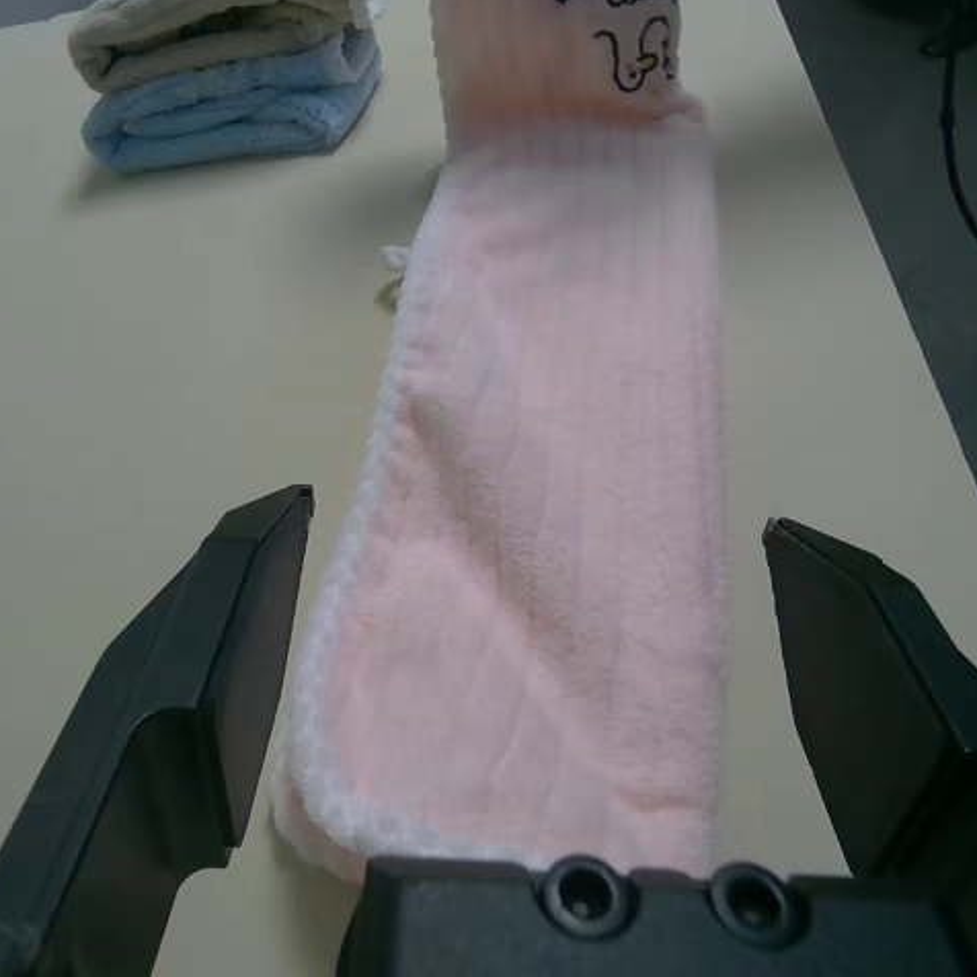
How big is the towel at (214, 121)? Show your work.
Real size ≈ 16.7 cm
Edges: (93, 152), (376, 81)
Apparent size = √((376 - 93)² + (152 - 81)²) = 292 px
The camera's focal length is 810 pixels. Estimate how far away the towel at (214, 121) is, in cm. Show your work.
Distance from the camera = focal length × real size / apparent size = 810 × 16.7 / 292 = 46.3 cm
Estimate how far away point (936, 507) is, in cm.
22.7
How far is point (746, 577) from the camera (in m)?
0.22
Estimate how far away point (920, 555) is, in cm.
21.7
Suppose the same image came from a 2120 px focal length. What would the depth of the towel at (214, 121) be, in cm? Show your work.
Distance from the camera = focal length × real size / apparent size = 2120 × 16.7 / 292 = 121.2 cm
